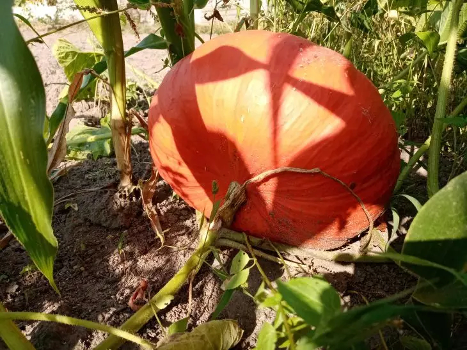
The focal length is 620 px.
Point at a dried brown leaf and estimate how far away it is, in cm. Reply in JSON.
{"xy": [149, 205], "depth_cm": 104.4}
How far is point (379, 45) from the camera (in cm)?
132.9
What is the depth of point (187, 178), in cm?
97.8
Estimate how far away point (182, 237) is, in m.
1.041
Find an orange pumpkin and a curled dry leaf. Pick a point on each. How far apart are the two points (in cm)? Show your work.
Orange pumpkin: at (277, 130), depth ≈ 87.2 cm
Curled dry leaf: at (64, 127), depth ≈ 91.7 cm
Difference in the image plane ≈ 31.1 cm
Depth difference = 91.7 - 87.2 = 4.5 cm
Straight-line distance = √(difference in the image plane² + depth difference²) = √(31.1² + 4.5²) = 31.4 cm
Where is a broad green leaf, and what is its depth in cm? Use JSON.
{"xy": [100, 70], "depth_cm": 106.5}
